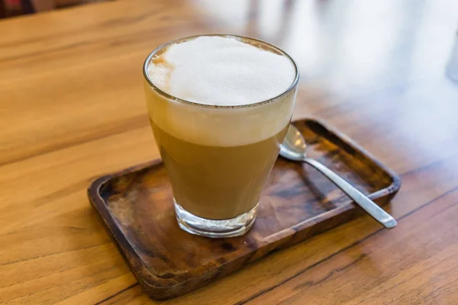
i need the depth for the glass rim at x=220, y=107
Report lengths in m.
About 0.388m from the camera.
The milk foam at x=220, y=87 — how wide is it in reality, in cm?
Approximately 8.2cm.
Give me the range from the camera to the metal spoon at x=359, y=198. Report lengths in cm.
Roughly 46.2cm from the viewpoint.
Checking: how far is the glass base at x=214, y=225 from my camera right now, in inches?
It's roughly 17.6in from the lens.
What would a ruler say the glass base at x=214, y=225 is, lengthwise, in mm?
That's around 46mm.
